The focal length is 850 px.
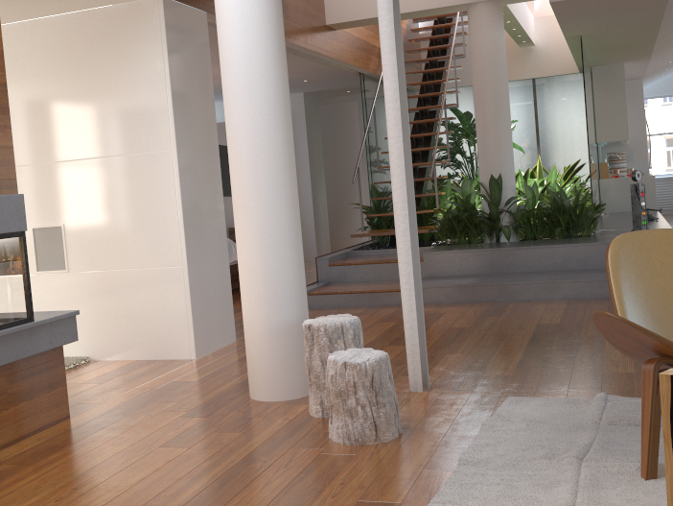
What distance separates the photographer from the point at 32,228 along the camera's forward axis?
18.6 feet

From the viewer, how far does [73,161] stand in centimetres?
552

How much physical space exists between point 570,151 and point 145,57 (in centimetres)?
790

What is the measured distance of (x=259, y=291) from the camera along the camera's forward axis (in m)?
4.10

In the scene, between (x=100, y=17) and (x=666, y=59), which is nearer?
(x=100, y=17)

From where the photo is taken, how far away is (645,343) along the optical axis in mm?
2771

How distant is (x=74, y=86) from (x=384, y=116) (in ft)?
18.5

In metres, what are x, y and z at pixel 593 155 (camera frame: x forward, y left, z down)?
(9.71, -2.93, -1.11)

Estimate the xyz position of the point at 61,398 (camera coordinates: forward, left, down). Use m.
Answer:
(4.07, 1.32, 0.70)

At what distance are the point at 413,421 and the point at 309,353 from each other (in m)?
0.55

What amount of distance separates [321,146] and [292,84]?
176 centimetres

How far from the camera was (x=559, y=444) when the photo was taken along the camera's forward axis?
315cm

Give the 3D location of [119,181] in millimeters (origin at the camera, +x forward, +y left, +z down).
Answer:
(5422, 1395, -456)

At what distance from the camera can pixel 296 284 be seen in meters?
4.14

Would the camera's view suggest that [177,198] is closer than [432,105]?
Yes

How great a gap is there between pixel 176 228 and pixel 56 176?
0.95 meters

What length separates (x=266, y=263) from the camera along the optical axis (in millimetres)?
4080

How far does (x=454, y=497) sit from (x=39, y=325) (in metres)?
2.17

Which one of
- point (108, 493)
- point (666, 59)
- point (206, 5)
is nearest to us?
point (108, 493)

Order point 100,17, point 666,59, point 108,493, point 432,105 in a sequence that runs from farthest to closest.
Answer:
point 666,59 → point 432,105 → point 100,17 → point 108,493

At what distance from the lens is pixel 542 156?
1194 cm

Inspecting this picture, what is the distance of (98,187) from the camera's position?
5473 mm

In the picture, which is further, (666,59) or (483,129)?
(666,59)
